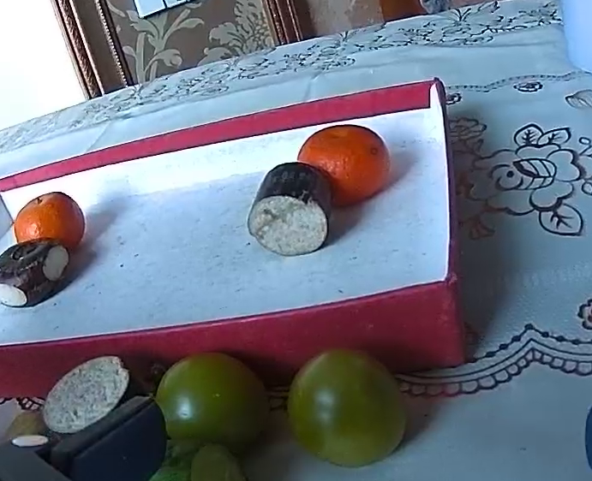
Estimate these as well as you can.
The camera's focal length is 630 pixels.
If you measured straight from the red tray near (x=188, y=344) to the spot at (x=146, y=221) with a ruler, what would you get? Roughly is fine. about 173 mm
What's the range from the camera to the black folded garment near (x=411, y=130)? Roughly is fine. not visible
